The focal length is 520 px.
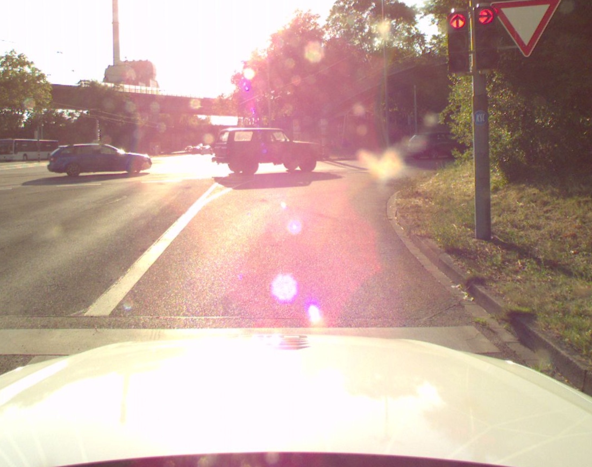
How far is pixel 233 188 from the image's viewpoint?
15.7 meters

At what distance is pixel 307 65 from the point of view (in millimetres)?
73554

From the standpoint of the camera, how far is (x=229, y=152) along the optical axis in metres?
21.2

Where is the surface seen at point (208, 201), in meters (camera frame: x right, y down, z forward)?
(-2.17, -0.81, 12.73)

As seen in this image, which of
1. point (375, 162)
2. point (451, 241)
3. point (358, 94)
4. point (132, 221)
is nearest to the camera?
point (451, 241)

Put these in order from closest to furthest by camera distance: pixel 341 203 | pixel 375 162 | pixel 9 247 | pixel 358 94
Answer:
pixel 9 247, pixel 341 203, pixel 375 162, pixel 358 94

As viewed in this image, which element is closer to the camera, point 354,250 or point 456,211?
point 354,250

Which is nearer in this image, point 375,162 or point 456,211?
point 456,211

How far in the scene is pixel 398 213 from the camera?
9851mm

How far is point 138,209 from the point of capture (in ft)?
37.6

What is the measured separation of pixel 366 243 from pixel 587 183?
402 cm

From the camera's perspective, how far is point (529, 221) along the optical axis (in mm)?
7781

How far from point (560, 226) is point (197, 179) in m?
14.8

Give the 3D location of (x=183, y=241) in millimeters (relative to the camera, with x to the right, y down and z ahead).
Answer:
(-1693, 97, 7813)

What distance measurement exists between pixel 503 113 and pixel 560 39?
6.49 feet

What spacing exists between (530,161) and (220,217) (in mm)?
6762

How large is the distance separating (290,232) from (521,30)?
4409mm

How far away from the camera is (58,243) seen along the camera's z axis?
7.74 metres

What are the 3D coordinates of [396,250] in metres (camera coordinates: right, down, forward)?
(1.34, 0.19, 7.35)

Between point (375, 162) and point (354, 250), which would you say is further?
point (375, 162)

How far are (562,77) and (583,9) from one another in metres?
1.11

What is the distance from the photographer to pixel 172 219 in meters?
10.1

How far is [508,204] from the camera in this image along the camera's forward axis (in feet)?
30.0
